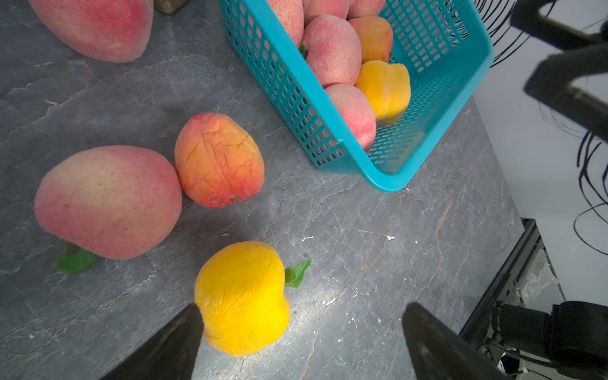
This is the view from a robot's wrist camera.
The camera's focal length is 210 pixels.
[request] Does the basket at (442, 44) have to move farther from or closer to the camera to get to the creased orange-red peach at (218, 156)?
[reply] closer
[request] Is the basket at (442, 44) at a larger or smaller distance from the camera than the green leaf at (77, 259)? Say farther or closer.
[reply] farther
[request] Answer right or left: where is the basket at (442, 44) relative to the green leaf in the photo?
[reply] right
[request] Do your fingertips sit right of the creased orange-red peach? Yes or no?
[reply] yes
[request] Which vertical direction in the frame gets the green leaf over to the basket at (442, 44)?
[reply] up
[request] In the photo, compared with the green leaf, is the creased orange-red peach down or up?
[reply] up
